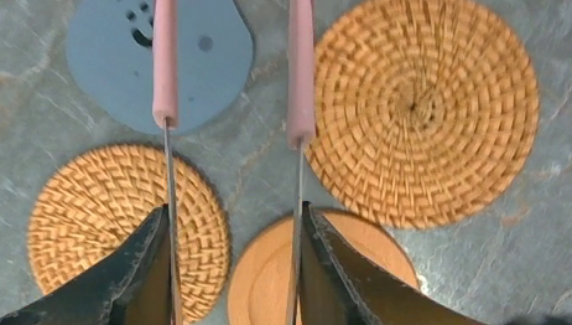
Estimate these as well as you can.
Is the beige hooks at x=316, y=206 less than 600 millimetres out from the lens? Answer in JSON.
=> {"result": null}
Please tell me the depth of the coasters at x=425, y=107 as seen from the camera. Measure in millimeters. Answer in JSON.
=> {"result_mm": 246}
